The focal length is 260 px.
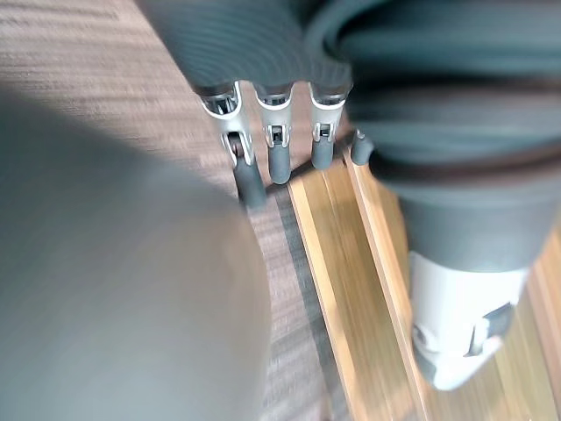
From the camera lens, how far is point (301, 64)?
68mm

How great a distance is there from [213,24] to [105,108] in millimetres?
507

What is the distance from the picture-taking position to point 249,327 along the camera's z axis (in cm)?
11.7

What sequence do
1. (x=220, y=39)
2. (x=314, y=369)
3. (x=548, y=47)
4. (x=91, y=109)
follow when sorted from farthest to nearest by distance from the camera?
1. (x=314, y=369)
2. (x=91, y=109)
3. (x=220, y=39)
4. (x=548, y=47)

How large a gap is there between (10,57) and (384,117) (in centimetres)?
59.9

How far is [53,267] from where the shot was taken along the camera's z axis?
0.074 meters

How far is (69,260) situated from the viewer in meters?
0.077

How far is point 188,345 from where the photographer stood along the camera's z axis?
92mm

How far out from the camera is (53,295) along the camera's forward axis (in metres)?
0.072

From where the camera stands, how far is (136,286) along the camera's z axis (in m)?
0.086

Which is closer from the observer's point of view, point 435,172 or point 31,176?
point 435,172

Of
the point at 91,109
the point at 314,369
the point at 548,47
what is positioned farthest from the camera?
the point at 314,369

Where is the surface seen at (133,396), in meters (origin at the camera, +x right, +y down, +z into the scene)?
(-0.045, 0.052, 0.077)

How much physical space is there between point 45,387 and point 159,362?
2.7 cm

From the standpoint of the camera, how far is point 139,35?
0.493 metres

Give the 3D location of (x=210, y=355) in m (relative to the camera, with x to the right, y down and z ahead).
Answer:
(-0.029, 0.050, 0.097)

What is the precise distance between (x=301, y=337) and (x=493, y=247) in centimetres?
59.2

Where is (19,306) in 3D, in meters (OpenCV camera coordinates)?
(-0.069, 0.022, 0.067)

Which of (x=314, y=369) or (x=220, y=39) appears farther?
(x=314, y=369)

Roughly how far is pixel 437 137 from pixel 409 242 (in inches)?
1.17

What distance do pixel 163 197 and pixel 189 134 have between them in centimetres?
46.5

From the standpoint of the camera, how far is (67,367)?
70mm

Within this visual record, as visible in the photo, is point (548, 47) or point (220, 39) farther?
point (220, 39)
